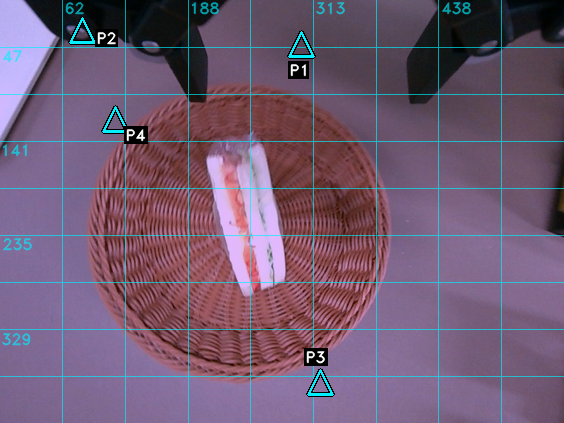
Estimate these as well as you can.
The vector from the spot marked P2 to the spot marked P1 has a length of 38.8 centimeters.
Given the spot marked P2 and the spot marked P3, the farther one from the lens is the spot marked P3.
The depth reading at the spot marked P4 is 39.7 centimeters.
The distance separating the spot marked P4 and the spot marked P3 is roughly 37.3 centimeters.
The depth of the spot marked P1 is 43.8 centimeters.
